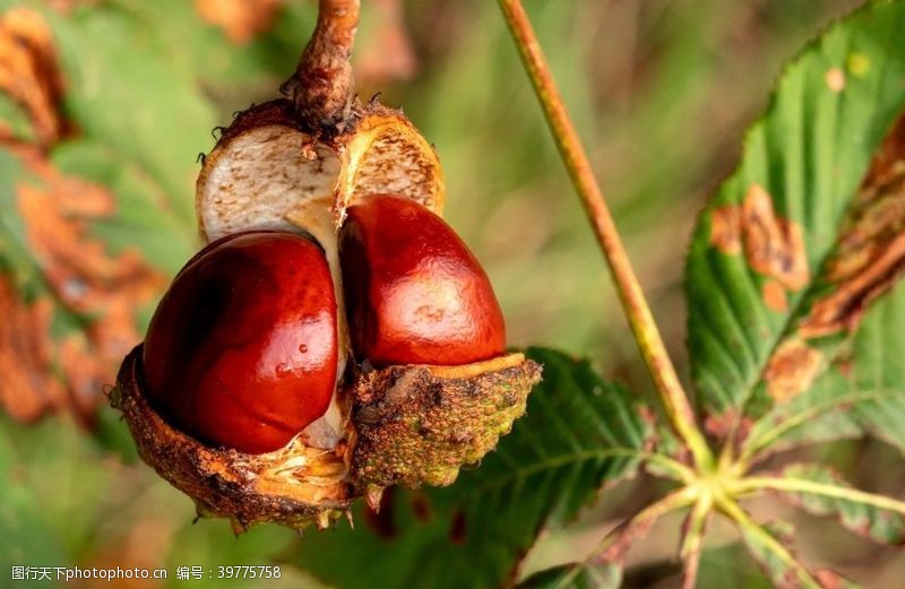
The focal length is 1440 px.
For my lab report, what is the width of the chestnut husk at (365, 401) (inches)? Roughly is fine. About 2 in.
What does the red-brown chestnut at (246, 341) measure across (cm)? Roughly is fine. About 3 cm.
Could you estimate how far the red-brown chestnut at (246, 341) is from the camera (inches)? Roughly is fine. About 8 in.
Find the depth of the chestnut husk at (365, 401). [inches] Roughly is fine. About 8 in.
